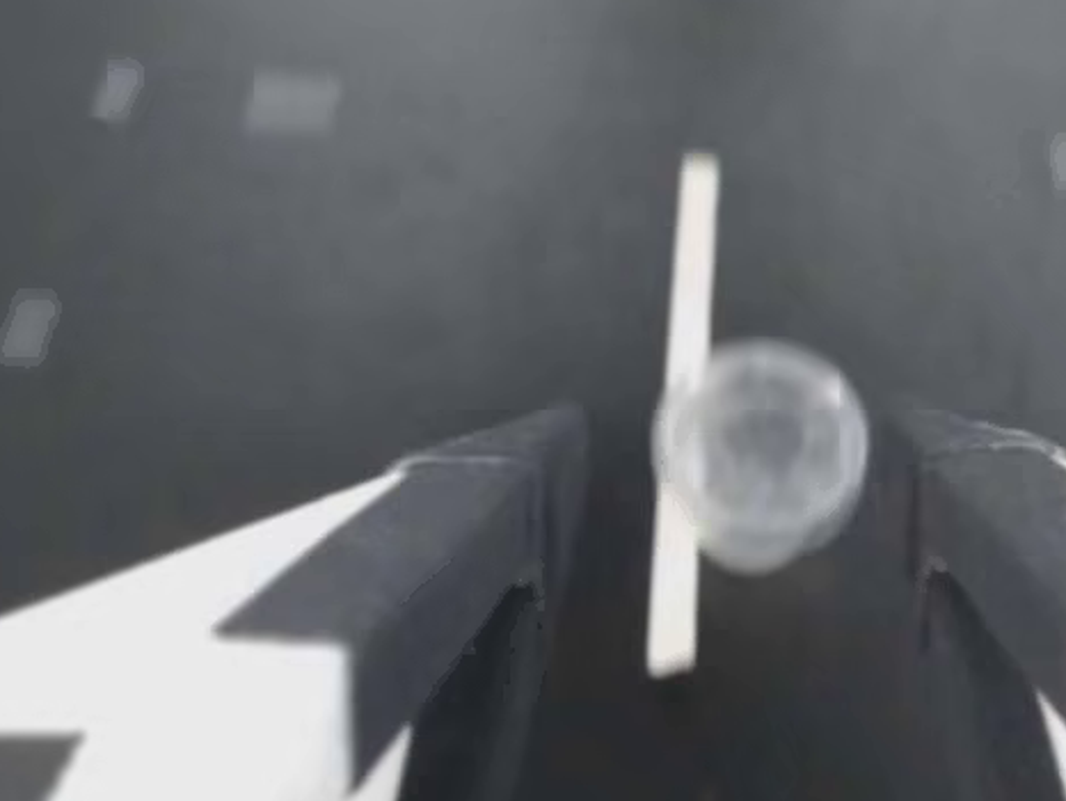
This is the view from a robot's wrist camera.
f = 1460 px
For my lab report, what is the width of the cup at <760, 449>? Give it in cm. No need to be exact.
Around 4 cm, I'd say.
What's the z-distance of the cup at <760, 449> from the camera? Give it in cm. No need to be exact.
Close to 31 cm.
